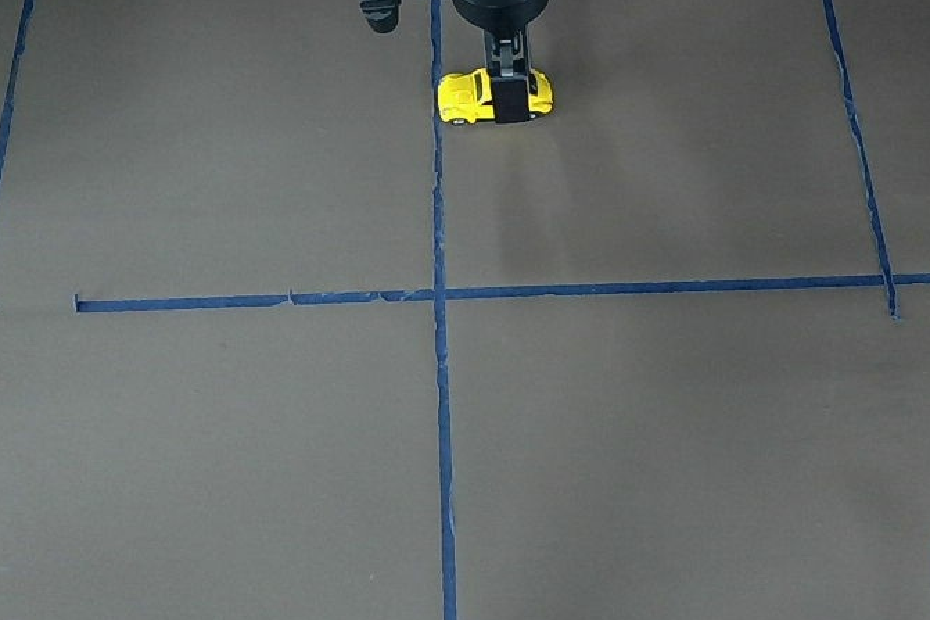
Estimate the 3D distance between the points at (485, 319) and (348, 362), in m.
0.122
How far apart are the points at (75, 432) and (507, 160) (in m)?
0.431
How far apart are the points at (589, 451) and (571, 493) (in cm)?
3.6
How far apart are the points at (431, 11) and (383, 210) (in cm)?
21.9
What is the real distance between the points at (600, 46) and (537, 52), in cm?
6.5
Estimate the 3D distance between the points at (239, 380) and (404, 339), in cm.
14.0
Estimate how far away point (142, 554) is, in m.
0.742
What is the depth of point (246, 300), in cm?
82.3
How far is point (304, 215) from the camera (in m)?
0.864
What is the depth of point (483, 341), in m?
0.817
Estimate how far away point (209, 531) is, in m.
0.751
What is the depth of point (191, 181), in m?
0.868
